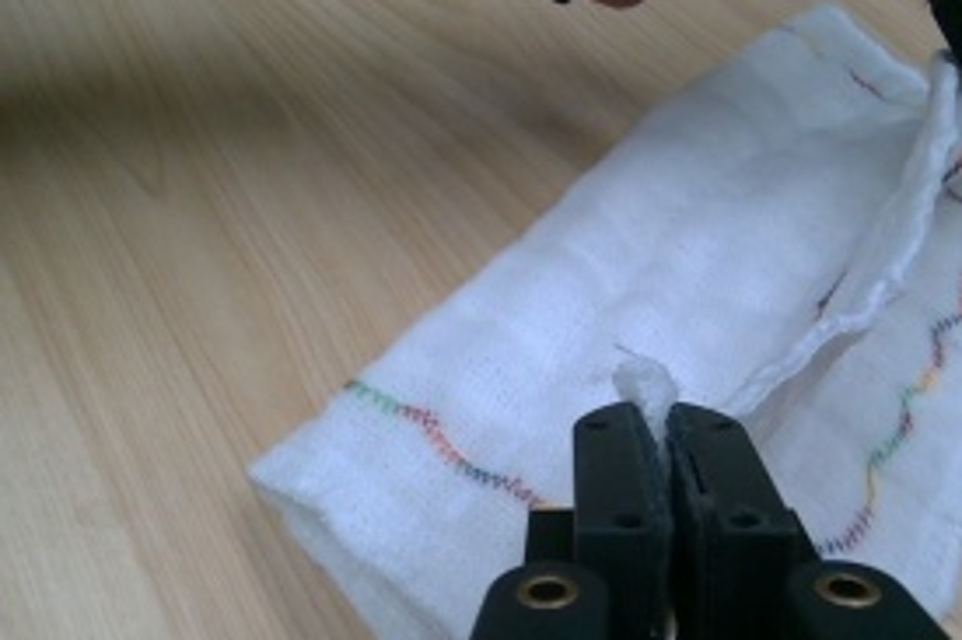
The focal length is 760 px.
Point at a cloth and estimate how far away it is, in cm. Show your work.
Location: (795, 250)
Opposite edges: (582, 184), (950, 601)
Size in the image = sqrt((950 - 582)^2 + (601 - 184)^2) = 556 px
True size ≈ 15.8 cm
Distance from the camera = focal length * true size / size in the image = 760 * 15.8 / 556 = 21.6 cm
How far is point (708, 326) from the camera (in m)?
0.215
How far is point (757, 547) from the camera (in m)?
0.077
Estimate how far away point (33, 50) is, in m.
0.248
